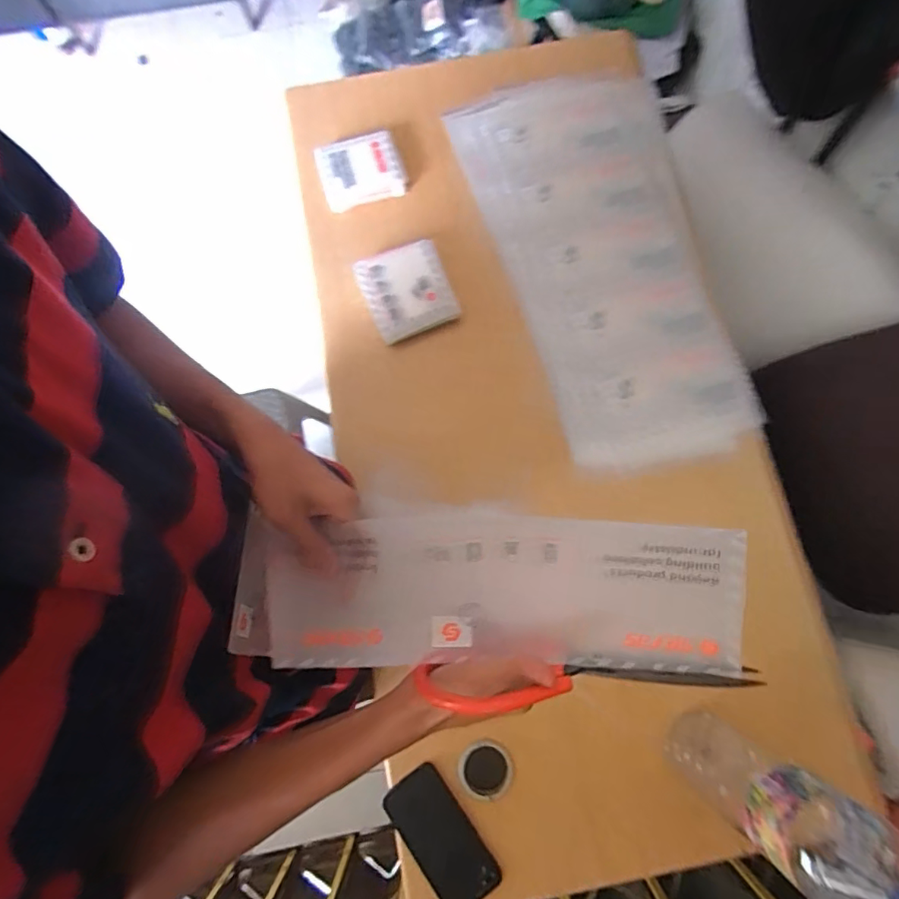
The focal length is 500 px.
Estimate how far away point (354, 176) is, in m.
0.754
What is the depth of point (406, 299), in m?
0.717
